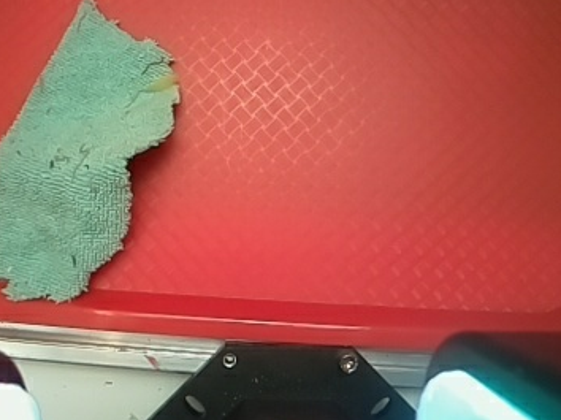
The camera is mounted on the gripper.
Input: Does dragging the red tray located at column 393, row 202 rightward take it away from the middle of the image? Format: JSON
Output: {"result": "yes"}
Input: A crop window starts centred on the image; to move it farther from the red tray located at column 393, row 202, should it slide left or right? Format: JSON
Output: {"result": "left"}
